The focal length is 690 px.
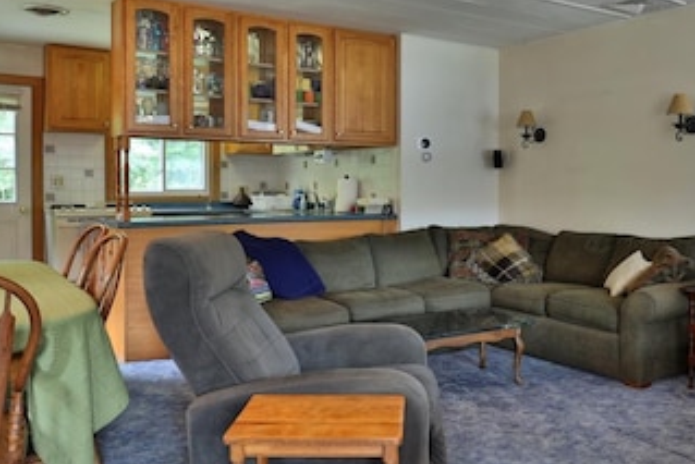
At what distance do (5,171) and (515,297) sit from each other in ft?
15.1

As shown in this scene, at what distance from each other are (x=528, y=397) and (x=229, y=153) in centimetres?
436

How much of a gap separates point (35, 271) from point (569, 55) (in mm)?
4117

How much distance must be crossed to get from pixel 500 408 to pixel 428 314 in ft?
2.45

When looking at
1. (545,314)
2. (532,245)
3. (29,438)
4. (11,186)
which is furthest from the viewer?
(11,186)

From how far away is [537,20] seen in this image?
493 cm

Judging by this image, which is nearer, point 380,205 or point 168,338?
point 168,338

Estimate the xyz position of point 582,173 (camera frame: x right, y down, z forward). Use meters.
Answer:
(1.85, -0.46, 5.27)

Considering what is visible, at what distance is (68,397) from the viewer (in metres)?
2.24

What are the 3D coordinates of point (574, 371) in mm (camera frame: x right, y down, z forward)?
(1369, 835, 4111)

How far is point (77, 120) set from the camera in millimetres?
6413

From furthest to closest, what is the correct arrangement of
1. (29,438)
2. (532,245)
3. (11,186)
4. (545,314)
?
(11,186)
(532,245)
(545,314)
(29,438)

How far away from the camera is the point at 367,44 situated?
5.46 m

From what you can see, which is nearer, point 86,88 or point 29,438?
point 29,438

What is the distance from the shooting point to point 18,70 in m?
6.33

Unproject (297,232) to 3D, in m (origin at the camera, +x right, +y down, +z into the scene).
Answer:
(-0.36, -0.01, 5.31)

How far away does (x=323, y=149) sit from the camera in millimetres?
6113

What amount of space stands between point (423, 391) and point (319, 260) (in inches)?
104

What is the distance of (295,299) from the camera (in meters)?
4.48

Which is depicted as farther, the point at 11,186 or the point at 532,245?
the point at 11,186

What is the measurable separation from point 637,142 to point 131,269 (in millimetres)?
3573

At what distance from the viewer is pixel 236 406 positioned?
6.86 ft

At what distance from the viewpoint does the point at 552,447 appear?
298 centimetres
